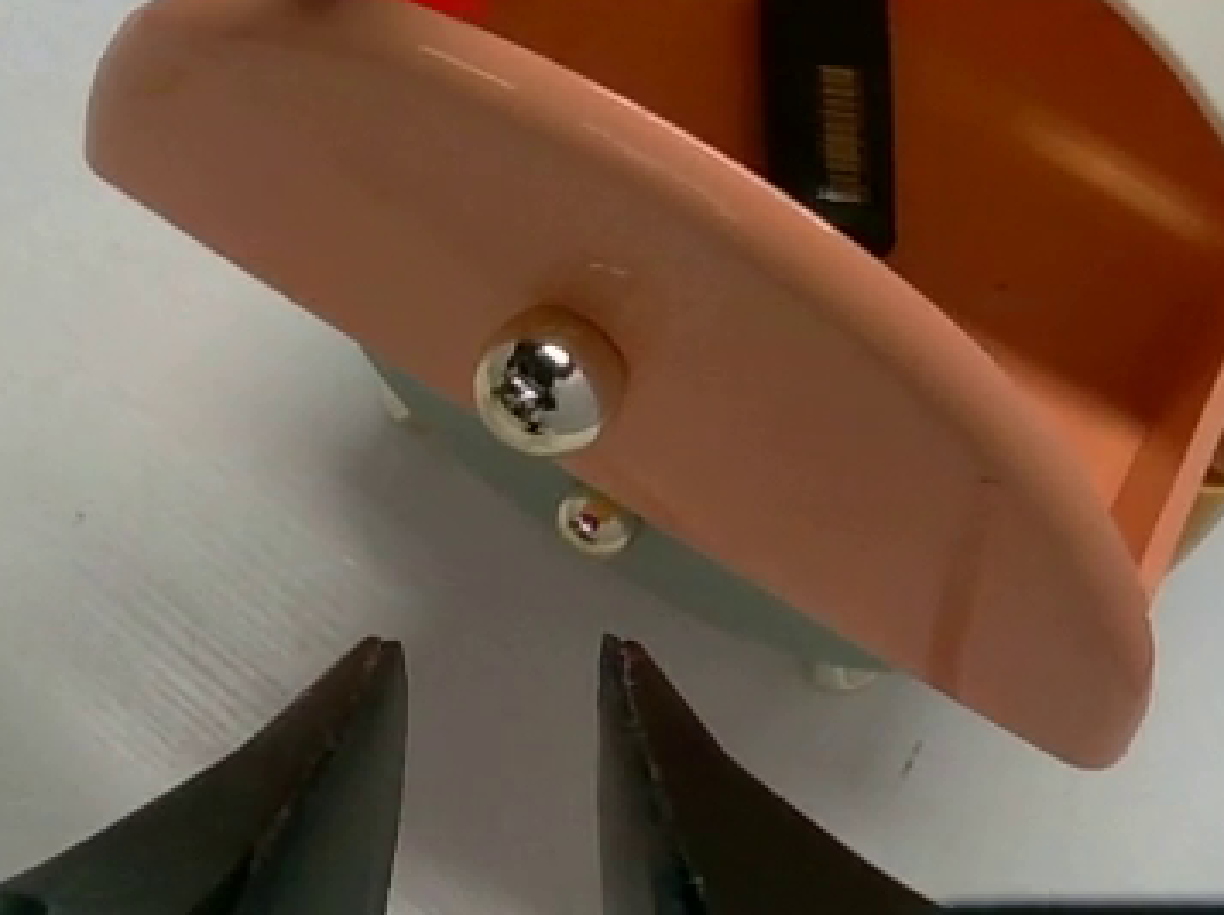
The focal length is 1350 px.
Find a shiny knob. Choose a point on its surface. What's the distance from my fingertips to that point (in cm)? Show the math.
Where the fingertips would meet: pixel (499, 674), depth: about 14.9 cm
Shiny knob: pixel (550, 375), depth: about 20.1 cm
Ahead = object depth - fingertip depth = 20.1 - 14.9 = 5.2 cm
Right of the fingertips: about 0.5 cm
Down from the fingertips: about -3.9 cm
Total distance = sqrt(ahead^2 + right^2 + down^2) = sqrt(5.2^2 + 0.5^2 + (-3.9)^2) = 6.5 cm
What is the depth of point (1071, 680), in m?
0.21
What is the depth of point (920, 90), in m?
0.28
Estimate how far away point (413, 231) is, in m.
0.21
